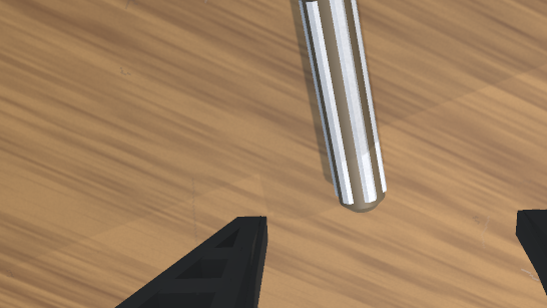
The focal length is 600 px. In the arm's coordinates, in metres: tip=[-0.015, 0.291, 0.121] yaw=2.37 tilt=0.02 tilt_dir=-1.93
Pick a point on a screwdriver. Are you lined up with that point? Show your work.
Screwdriver: at (338, 62)
Where the gripper would land: (364, 87)
Offset right in the image ≈ -0.008 m
Offset up in the image ≈ 0.009 m
Image right, in the arm's axes = (cos(yaw), sin(yaw)) = (cos(2.37), sin(2.37)) = (-0.717, 0.697)
Image up, in the arm's axes = (-sin(yaw), cos(yaw)) = (-0.697, -0.717)
Move = offset right · image right + offset up · image up = -0.008 · (-0.717, 0.697) + 0.009 · (-0.697, -0.717) = (-0.001, -0.012) m
Target = tip + move = (-0.015, 0.291) + (-0.001, -0.012) = (-0.016, 0.279) m
Length of the move = √((-0.001)² + (-0.012)²) = 0.012 m
Lined up (within 0.02 m)? 0.012 < 0.02, so yes
